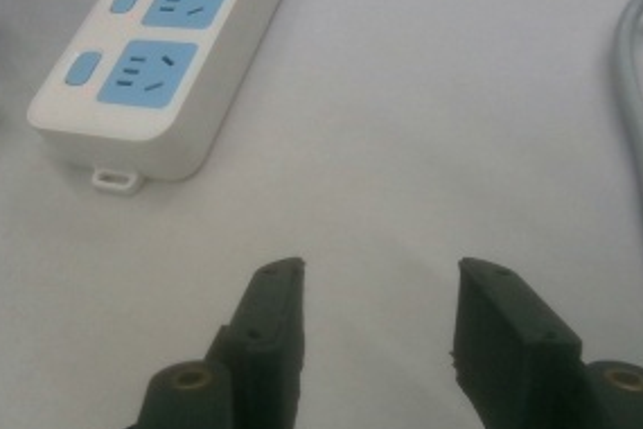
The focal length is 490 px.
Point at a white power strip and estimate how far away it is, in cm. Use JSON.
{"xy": [136, 91], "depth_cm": 19.2}
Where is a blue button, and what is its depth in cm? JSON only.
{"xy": [84, 66], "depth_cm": 20.3}
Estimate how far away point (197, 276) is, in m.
0.186
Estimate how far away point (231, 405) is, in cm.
6.6
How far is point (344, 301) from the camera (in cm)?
17.2
